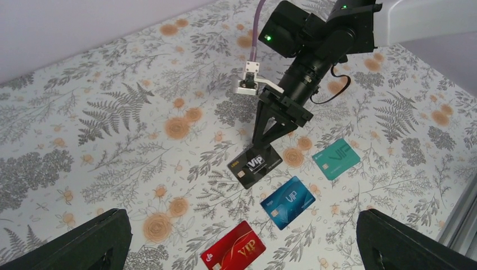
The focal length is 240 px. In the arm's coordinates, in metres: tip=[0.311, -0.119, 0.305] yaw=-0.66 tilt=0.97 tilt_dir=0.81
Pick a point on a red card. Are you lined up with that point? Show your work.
Red card: pixel (232, 253)
Going straight down, the gripper lands at: (214, 260)
Error right in the image ≈ 0.027 m
Error up in the image ≈ 0.009 m
Image right, in the arm's axes = (cos(yaw), sin(yaw)) = (cos(-0.66), sin(-0.66)) = (0.790, -0.613)
Image up, in the arm's axes = (-sin(yaw), cos(yaw)) = (0.613, 0.790)
Move = error right * image right + error up * image up = 0.027 * (0.790, -0.613) + 0.009 * (0.613, 0.790) = (0.027, -0.009) m
Goal = tip + move = (0.311, -0.119) + (0.027, -0.009) = (0.338, -0.128) m
Length of the move = sqrt(0.027^2 + (-0.009)^2) = 0.028 m
Lined up (within 0.02 m)? 0.028 >= 0.02, so no
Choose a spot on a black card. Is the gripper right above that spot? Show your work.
Black card: pixel (255, 161)
Going straight down, the gripper lands at: (214, 260)
Error right in the image ≈ 0.066 m
Error up in the image ≈ 0.159 m
Image right, in the arm's axes = (cos(yaw), sin(yaw)) = (cos(-0.66), sin(-0.66)) = (0.790, -0.613)
Image up, in the arm's axes = (-sin(yaw), cos(yaw)) = (0.613, 0.790)
Move = error right * image right + error up * image up = 0.066 * (0.790, -0.613) + 0.159 * (0.613, 0.790) = (0.150, 0.085) m
Goal = tip + move = (0.311, -0.119) + (0.150, 0.085) = (0.461, -0.034) m
Length of the move = sqrt(0.150^2 + 0.085^2) = 0.172 m
Lined up (within 0.02 m)? 0.172 >= 0.02, so no
